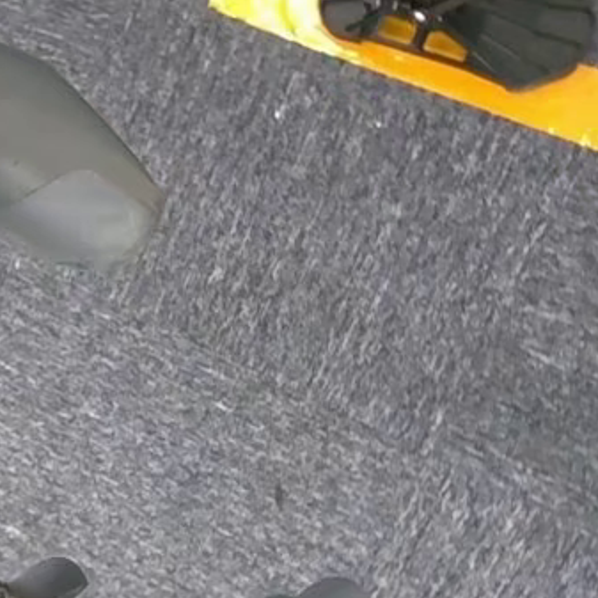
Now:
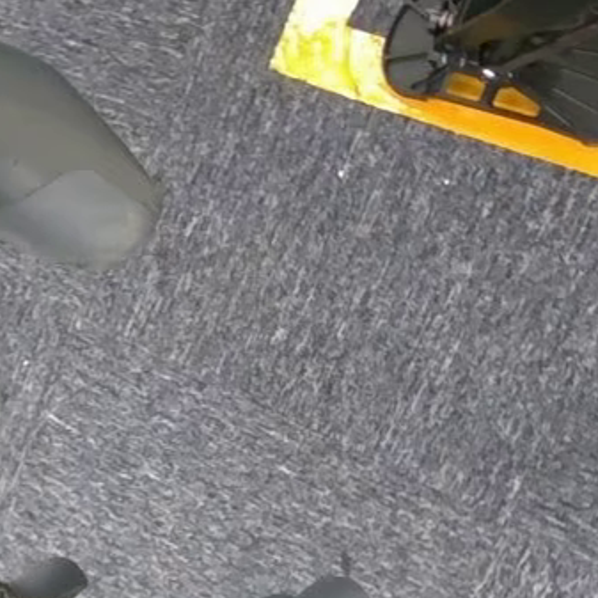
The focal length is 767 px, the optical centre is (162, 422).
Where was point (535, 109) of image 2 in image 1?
[462, 53]
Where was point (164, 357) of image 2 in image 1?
[103, 297]
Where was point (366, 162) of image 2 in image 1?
[302, 103]
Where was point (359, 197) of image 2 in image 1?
[295, 139]
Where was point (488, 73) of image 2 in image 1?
[419, 16]
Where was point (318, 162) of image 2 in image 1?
[255, 103]
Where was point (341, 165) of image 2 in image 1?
[278, 106]
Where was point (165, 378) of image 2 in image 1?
[105, 318]
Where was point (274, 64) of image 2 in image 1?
[213, 2]
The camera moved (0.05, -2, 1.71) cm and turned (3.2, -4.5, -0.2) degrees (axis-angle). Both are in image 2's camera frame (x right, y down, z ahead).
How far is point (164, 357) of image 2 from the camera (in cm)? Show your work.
Same point in image 1: (103, 297)
Lens distortion: small
Without the rotation = (103, 297) rotated by (-3.2, 4.5, 0.2) degrees = (164, 341)
Parallax in y = 341 - 357 = -16 px
Pixels from centre = 341 - 422 = -81 px
Depth = (focal length * move down - pixels from centre * move ahead) / parallax = (767 * (-2) - (-81) * 1.71) / (-16) = (-1534 - (-138.51)) / (-16) = -1395.49 / (-16) = 87.2 cm
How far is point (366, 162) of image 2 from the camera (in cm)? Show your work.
Same point in image 1: (302, 103)
Lens distortion: small
Without the rotation = (302, 103) rotated by (-3.2, 4.5, 0.2) degrees = (363, 148)
Parallax in y = 148 - 162 = -14 px
Pixels from centre = 148 - 422 = -274 px
Depth = (focal length * move down - pixels from centre * move ahead) / parallax = (767 * (-2) - (-274) * 1.71) / (-14) = (-1534 - (-468.54)) / (-14) = -1065.46 / (-14) = 76.1 cm
